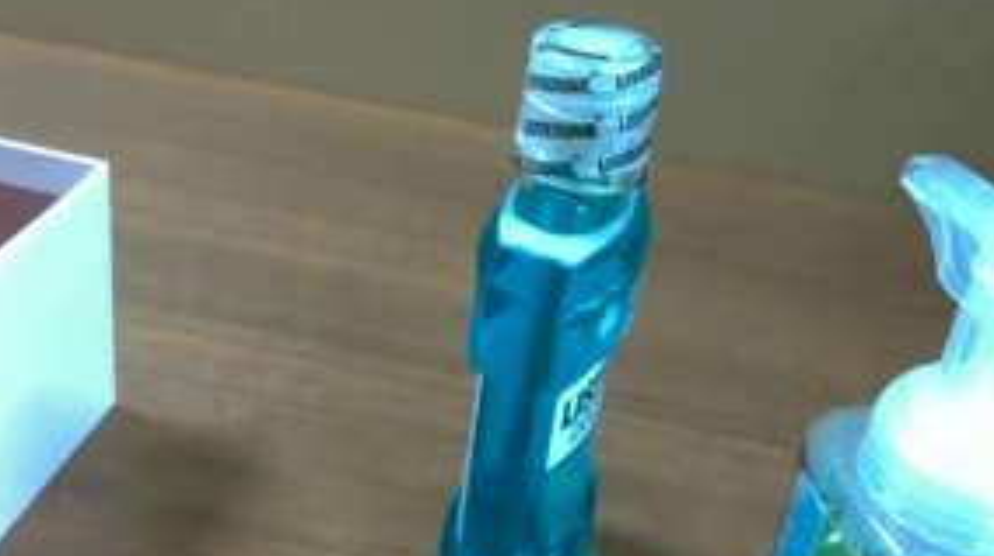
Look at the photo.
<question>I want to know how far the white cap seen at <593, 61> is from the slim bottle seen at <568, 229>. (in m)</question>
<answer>0.039 m</answer>
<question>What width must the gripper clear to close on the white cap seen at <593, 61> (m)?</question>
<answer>0.031 m</answer>
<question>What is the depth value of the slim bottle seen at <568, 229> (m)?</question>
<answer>0.260 m</answer>
